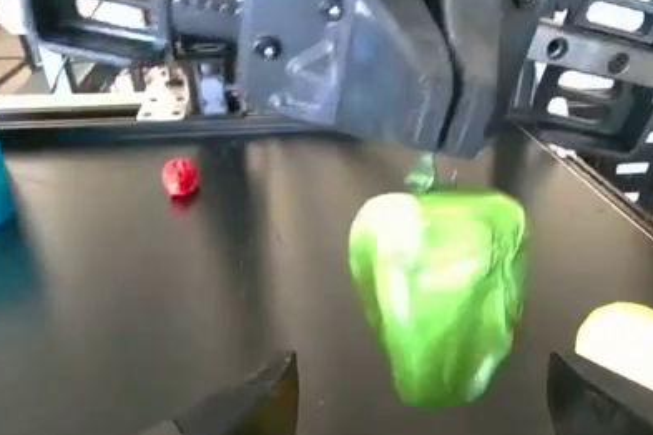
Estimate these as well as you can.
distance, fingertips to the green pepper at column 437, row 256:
1.2 inches
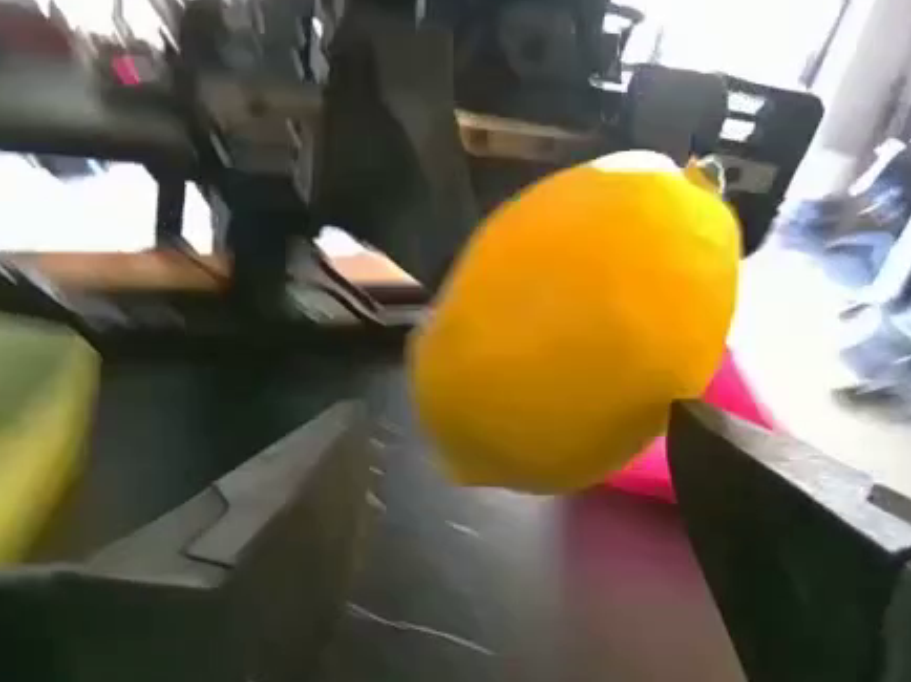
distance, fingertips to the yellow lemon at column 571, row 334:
0.7 inches
